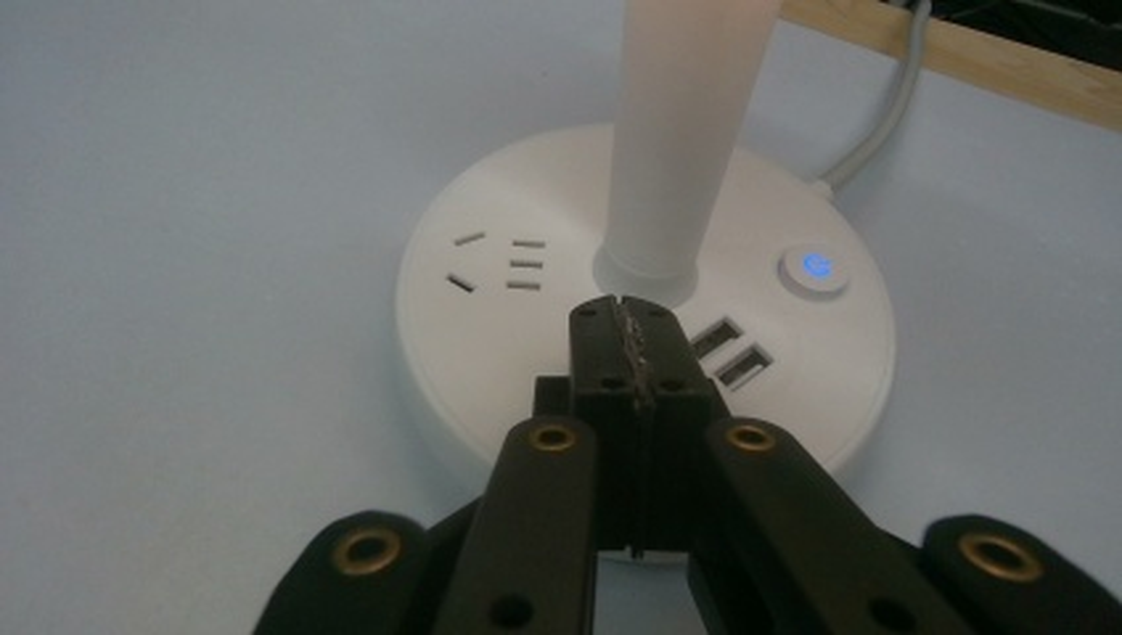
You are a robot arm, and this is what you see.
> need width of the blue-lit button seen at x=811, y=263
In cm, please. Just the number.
1.6
